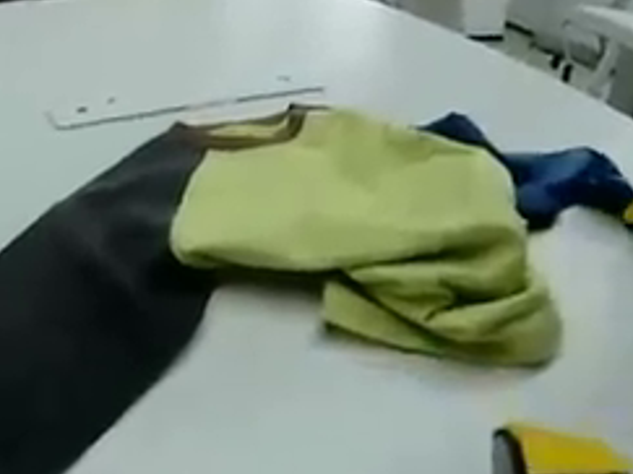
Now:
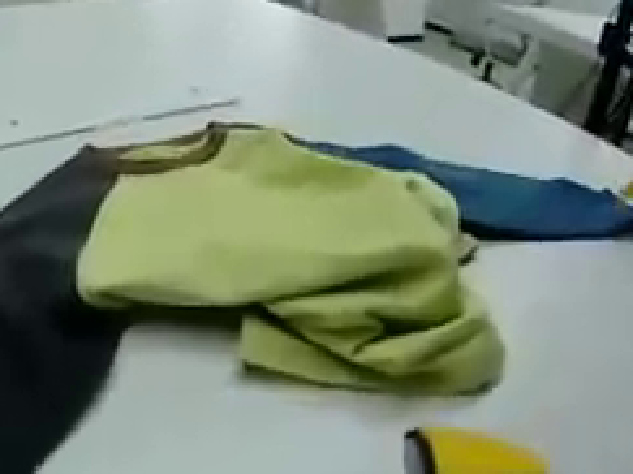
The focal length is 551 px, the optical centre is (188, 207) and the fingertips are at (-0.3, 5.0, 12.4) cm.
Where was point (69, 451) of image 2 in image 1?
[153, 402]
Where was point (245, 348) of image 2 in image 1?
[327, 310]
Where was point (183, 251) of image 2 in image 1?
[270, 219]
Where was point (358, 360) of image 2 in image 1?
[430, 327]
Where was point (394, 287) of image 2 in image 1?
[467, 260]
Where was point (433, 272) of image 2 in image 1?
[504, 247]
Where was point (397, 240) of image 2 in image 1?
[473, 217]
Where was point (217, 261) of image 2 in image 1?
[301, 230]
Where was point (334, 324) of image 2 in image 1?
[410, 291]
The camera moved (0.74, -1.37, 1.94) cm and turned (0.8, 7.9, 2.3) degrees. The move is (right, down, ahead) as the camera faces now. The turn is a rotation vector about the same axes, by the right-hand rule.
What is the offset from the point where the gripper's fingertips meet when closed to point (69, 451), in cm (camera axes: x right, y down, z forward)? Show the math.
Same point in image 1: (153, 402)
Lens distortion: too large to triangulate
Estimated depth ≈ 22.0 cm
Right of the camera ≈ -5.2 cm
Down from the camera ≈ 10.7 cm
Offset = (right, down, depth) − fingertips = (-5.2, 10.7, 22.0) − (-0.3, 5.0, 12.4) = (-4.9, 5.7, 9.6) cm
Would closing now pinch that exact spot? no
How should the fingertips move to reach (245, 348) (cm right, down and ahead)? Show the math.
Same point in image 1: (327, 310)
Lens distortion: small
Without the rotation = (327, 310) rotated by (-0.8, -7.9, -2.3) degrees = (253, 311)
Disparity in y = 311 − 348 = -37 px
Pixels from centre = 311 − 207 = 104 px
Depth = (focal length × move down − pixels from centre × move ahead) ÷ disparity = (551 × (-1.37) − 104 × 1.94) ÷ (-37) = (-754.87 − 201.76) ÷ (-37) = -956.63 ÷ (-37) = 25.9 cm
Right of the camera ≈ 2.8 cm
Down from the camera ≈ 6.8 cm
Offset = (right, down, depth) − fingertips = (2.8, 6.8, 25.9) − (-0.3, 5.0, 12.4) = (3.1, 1.8, 13.5) cm
Would closing now pinch that exact spot? no
